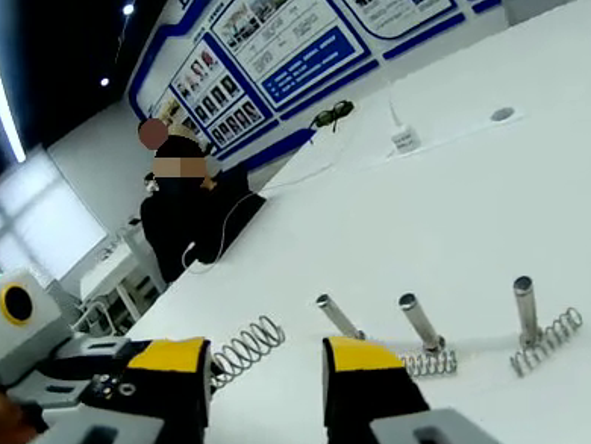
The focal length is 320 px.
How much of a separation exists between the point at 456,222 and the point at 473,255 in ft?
0.186

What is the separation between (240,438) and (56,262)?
180.83 inches

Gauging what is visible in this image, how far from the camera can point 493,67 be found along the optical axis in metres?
0.529

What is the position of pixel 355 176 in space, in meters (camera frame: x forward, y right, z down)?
(0.570, 0.110, -0.081)

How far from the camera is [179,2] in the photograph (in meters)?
2.466

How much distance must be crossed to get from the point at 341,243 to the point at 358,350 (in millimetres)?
323

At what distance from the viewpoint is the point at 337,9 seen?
191.7cm

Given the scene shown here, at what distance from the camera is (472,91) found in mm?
512

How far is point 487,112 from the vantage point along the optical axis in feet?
1.362

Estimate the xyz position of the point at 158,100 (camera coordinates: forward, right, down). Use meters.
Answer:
(3.829, -1.861, -1.636)

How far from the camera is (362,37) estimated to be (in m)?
1.993

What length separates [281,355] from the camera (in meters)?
0.308

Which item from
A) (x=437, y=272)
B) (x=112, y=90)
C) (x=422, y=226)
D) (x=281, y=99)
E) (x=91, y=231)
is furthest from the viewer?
(x=112, y=90)

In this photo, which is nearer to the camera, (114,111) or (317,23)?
(317,23)

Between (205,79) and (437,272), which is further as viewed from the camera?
(205,79)

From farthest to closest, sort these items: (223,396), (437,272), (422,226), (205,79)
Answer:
(205,79) → (422,226) → (223,396) → (437,272)

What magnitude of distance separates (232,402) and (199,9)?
320.2 centimetres

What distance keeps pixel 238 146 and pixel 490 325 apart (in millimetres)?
3691

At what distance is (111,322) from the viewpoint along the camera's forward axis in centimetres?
172.9

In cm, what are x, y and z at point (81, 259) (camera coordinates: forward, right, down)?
(371.9, -297.0, 60.8)

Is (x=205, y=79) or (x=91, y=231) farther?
(x=91, y=231)

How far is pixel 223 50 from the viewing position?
8.874 feet

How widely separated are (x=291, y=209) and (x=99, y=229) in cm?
430.9
